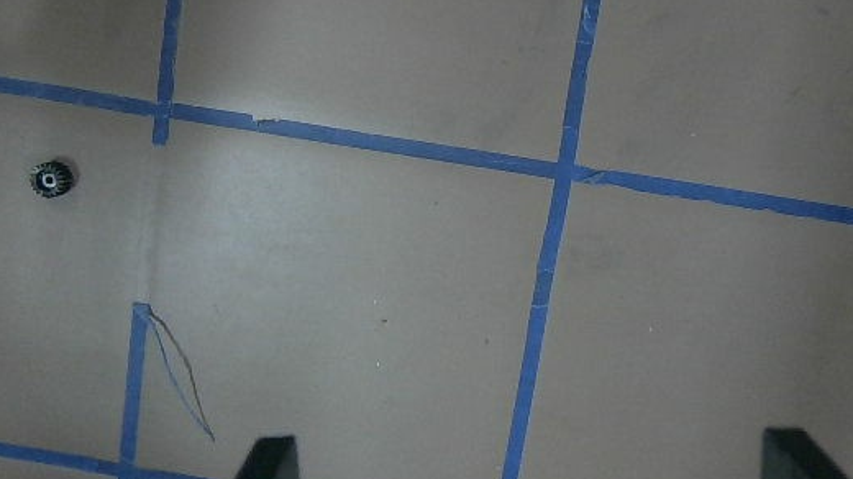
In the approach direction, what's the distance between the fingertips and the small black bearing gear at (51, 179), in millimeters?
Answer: I'd say 311 mm.
